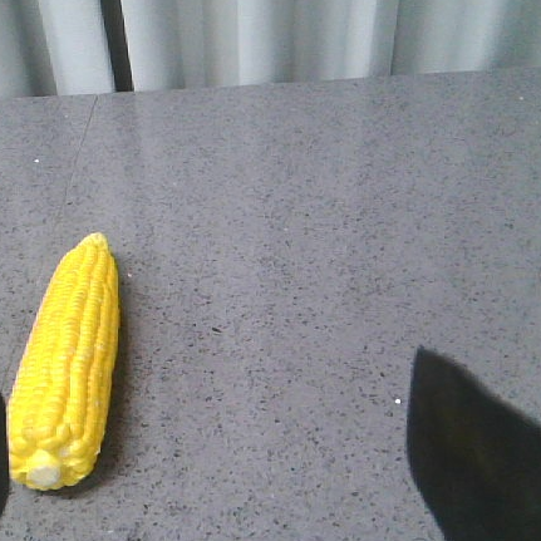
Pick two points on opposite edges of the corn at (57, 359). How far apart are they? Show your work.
True size ~ 4.5 cm
Endpoints: (24, 354), (112, 368)
Apparent size = sqrt((112 - 24)**2 + (368 - 354)**2) = 89 px
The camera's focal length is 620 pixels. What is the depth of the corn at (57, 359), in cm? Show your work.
Distance from the camera = focal length * true size / apparent size = 620 * 4.5 / 89 = 31.3 cm
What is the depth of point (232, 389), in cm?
34.4
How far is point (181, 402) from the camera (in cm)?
34.0
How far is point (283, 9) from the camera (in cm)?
62.5
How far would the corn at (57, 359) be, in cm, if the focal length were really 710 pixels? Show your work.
Distance from the camera = focal length * true size / apparent size = 710 * 4.5 / 89 = 35.9 cm
